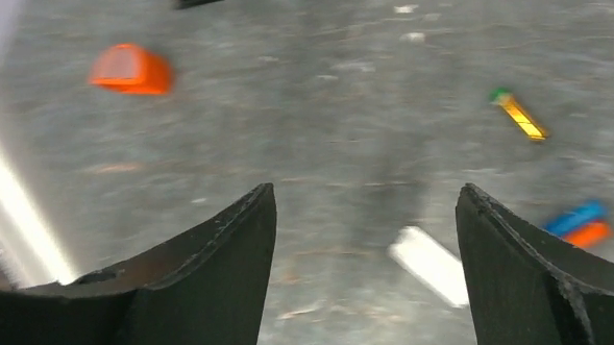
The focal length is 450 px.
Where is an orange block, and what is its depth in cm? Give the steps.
Pixel: (131, 71)
Edges: (92, 68), (170, 68)
Size in the image = 170 - 92 = 78 px
True size: about 7.0 cm
Distance = focal length * true size / size in the image = 450 * 7.0 / 78 = 40.4 cm
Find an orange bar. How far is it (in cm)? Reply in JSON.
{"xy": [595, 230], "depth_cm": 25.0}
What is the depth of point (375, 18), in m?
0.342
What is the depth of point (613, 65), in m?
0.271
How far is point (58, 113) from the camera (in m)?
0.471
